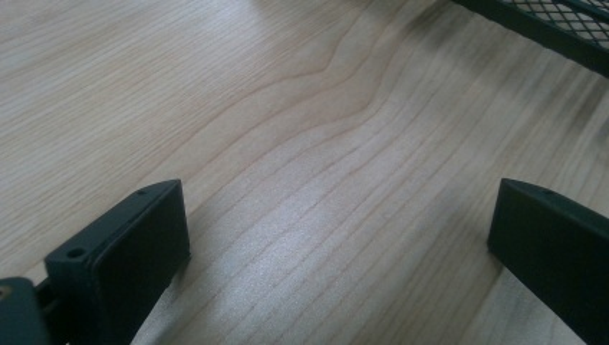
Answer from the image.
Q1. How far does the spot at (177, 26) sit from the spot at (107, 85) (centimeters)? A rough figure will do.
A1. 4 centimeters

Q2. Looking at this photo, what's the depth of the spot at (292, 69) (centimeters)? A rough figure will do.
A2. 13 centimeters

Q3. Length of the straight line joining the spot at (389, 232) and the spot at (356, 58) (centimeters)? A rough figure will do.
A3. 7 centimeters

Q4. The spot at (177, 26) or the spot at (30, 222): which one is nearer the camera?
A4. the spot at (30, 222)

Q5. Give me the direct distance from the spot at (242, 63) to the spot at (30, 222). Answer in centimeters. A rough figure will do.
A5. 9 centimeters

